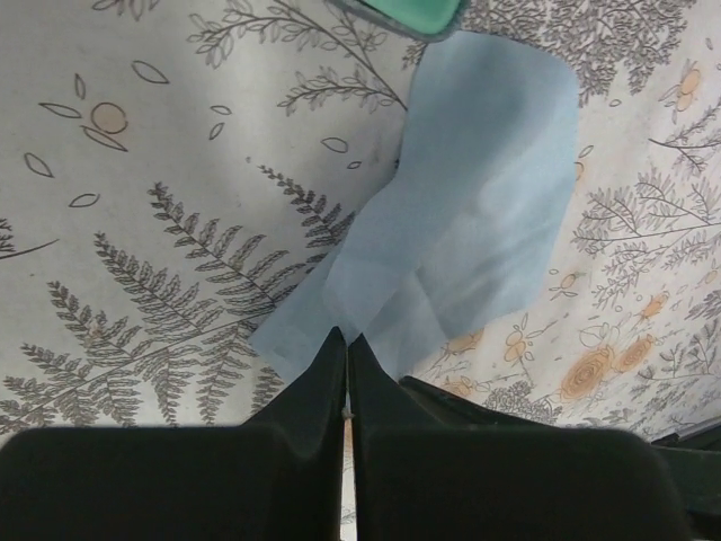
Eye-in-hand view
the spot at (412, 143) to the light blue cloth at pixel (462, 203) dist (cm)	3.0
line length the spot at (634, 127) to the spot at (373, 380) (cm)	16.2
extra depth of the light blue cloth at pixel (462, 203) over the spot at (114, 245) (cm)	4.2
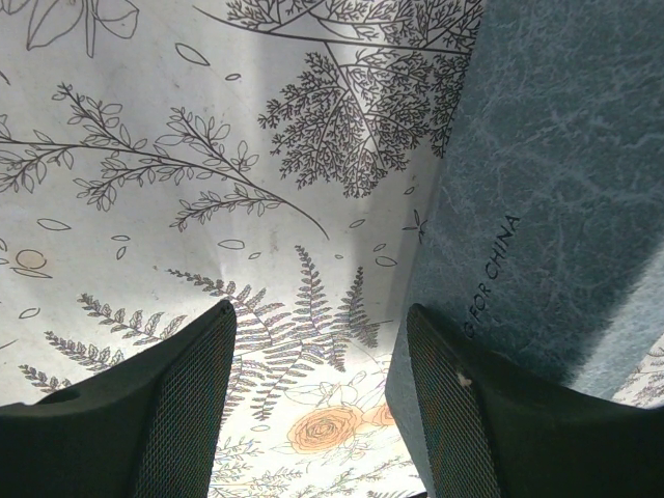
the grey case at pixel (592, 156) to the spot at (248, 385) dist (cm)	15.7
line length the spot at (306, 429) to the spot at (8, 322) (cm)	14.1
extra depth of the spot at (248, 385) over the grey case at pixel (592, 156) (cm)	10.7
